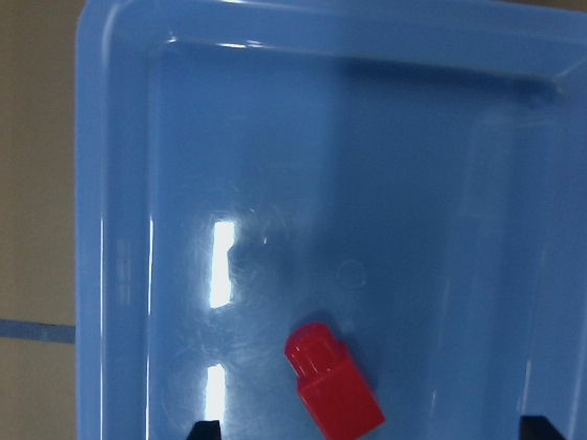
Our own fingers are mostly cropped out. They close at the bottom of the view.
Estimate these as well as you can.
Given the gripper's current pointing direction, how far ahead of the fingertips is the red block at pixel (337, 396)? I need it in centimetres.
7.8 centimetres or so.
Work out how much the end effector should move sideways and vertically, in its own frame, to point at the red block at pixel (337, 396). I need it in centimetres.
Shift 0.8 centimetres to the left and 2.1 centimetres down.
